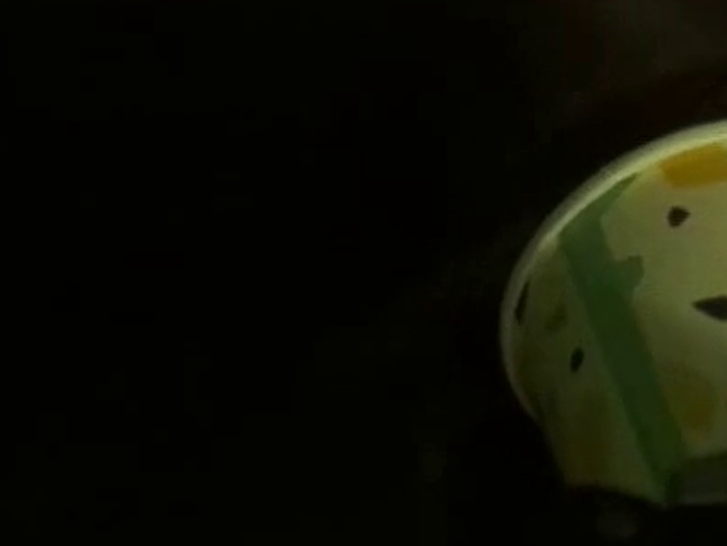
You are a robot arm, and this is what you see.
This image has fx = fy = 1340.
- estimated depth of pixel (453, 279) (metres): 0.257
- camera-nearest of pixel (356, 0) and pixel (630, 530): pixel (630, 530)
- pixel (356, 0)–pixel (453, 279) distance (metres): 0.067
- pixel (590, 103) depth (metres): 0.234
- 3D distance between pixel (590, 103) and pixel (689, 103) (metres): 0.019
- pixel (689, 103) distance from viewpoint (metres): 0.238
